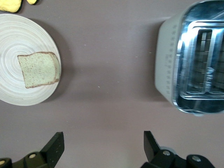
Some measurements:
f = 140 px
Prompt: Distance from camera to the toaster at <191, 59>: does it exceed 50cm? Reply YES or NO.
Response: NO

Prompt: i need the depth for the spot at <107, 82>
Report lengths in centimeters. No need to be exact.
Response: about 49cm

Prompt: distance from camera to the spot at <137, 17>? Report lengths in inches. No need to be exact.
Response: about 17in

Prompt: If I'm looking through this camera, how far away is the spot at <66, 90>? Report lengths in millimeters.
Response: about 505mm

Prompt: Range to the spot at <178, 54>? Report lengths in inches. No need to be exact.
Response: about 11in

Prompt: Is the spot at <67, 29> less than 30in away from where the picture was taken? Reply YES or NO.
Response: YES

